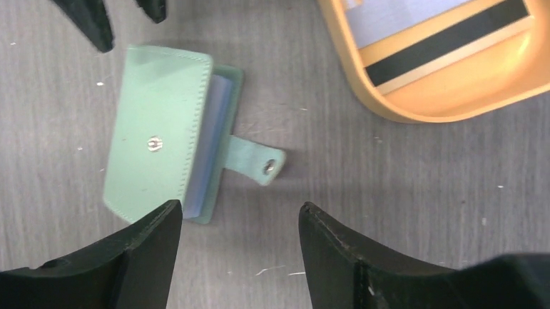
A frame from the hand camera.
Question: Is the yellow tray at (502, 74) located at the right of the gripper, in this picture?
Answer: yes

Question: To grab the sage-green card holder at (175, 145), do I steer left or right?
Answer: left

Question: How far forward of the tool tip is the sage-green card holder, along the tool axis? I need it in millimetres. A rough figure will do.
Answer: 36 mm

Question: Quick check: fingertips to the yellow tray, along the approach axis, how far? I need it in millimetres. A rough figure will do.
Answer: 62 mm

